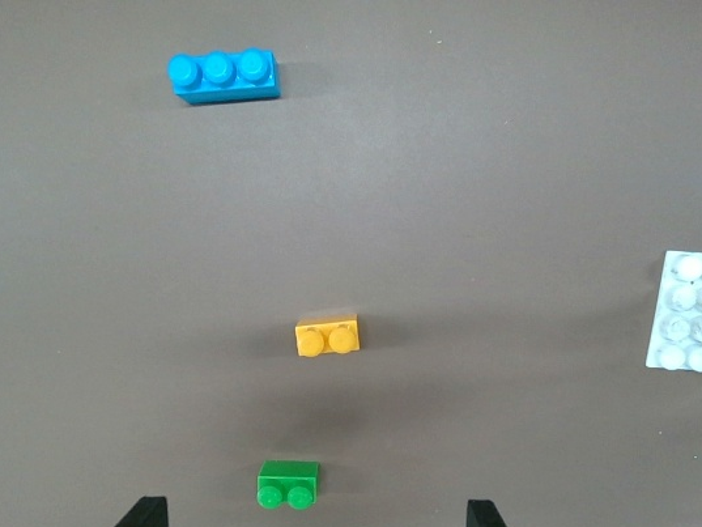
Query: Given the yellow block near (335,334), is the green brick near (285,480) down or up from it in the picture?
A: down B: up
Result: A
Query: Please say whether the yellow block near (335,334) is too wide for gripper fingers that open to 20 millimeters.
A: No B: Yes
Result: B
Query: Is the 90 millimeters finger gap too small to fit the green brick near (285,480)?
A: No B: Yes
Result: A
